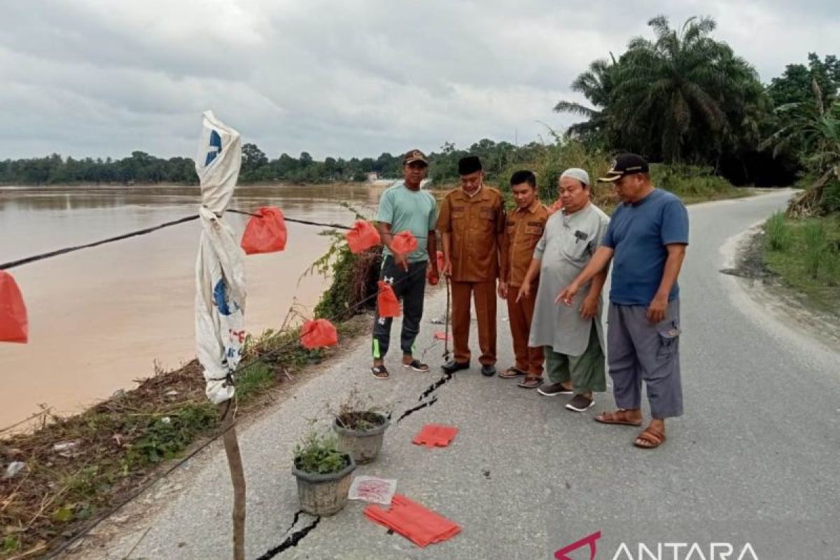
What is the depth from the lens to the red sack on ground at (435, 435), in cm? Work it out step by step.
Edge pixels: (416, 434), (454, 438)
Real size across the view ≈ 23.1 cm
Apparent size = sqrt((454 - 416)^2 + (438 - 434)^2) = 38 px
Focal length ≈ 640 px
Depth = focal length * real size / apparent size = 640 * 23.1 / 38 = 389.1 cm
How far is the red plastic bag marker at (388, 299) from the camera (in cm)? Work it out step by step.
Edge pixels: (385, 280), (384, 318)
Real size across the view ≈ 27.8 cm
Apparent size = sqrt((385 - 384)^2 + (318 - 280)^2) = 38 px
Depth = focal length * real size / apparent size = 640 * 27.8 / 38 = 468.2 cm
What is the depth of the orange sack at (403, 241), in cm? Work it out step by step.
Edge pixels: (391, 243), (417, 243)
Real size across the view ≈ 19.4 cm
Apparent size = 417 - 391 = 26 px
Depth = focal length * real size / apparent size = 640 * 19.4 / 26 = 477.5 cm
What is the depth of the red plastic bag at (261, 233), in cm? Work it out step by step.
Edge pixels: (263, 206), (263, 254)
Real size across the view ≈ 20.0 cm
Apparent size = 254 - 206 = 48 px
Depth = focal length * real size / apparent size = 640 * 20.0 / 48 = 266.7 cm
